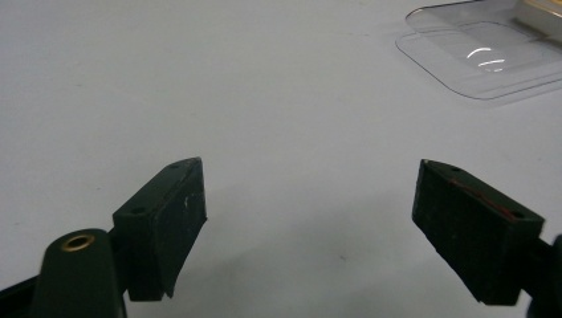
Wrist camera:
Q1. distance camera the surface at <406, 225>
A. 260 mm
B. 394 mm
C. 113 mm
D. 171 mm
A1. D. 171 mm

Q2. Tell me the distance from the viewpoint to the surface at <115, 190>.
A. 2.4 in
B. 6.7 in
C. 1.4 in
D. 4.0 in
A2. B. 6.7 in

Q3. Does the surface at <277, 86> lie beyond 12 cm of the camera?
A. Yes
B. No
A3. A. Yes

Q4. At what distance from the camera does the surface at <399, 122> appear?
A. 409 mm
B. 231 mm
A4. B. 231 mm

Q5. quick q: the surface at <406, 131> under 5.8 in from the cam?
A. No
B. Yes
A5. A. No

